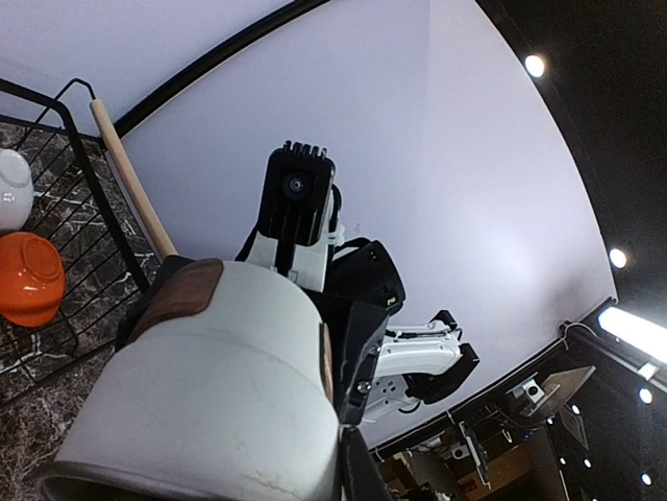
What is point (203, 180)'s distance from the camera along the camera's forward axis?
2.496ft

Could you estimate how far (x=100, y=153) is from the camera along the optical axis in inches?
26.48

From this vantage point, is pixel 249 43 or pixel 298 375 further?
pixel 249 43

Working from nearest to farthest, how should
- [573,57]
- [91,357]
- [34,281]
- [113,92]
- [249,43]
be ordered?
[34,281] < [91,357] < [113,92] < [249,43] < [573,57]

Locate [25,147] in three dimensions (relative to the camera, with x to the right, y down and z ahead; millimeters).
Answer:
(-497, -172, 432)

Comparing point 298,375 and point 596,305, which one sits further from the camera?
point 596,305

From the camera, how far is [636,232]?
185.9 centimetres

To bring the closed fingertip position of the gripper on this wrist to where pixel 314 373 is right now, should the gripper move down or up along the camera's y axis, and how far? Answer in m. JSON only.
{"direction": "up", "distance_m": 0.023}

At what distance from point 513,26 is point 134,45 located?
266.9cm

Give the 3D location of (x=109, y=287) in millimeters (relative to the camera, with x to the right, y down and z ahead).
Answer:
(-350, 59, 510)

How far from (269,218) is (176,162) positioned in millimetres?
667

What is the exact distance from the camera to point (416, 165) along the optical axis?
736mm

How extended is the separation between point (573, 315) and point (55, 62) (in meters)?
1.228

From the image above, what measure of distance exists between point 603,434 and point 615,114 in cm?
394.2

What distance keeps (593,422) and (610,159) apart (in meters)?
3.609

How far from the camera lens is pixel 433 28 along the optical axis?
2.270ft

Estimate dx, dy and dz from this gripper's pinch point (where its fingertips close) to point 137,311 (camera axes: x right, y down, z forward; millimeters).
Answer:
(-77, -30, 35)

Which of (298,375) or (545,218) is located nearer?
(298,375)

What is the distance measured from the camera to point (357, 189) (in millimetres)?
748

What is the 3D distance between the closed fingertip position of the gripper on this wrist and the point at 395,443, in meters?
0.850

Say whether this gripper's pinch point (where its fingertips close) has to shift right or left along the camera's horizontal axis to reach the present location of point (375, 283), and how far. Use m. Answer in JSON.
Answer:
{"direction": "right", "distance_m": 0.037}

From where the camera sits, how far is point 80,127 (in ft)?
2.051

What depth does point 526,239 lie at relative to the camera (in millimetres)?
741

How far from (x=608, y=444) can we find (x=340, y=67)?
521.9 cm

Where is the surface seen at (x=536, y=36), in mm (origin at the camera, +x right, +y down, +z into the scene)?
(1591, -1617, 2027)

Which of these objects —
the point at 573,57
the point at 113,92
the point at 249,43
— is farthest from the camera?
the point at 573,57

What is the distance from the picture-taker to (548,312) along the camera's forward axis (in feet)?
2.490
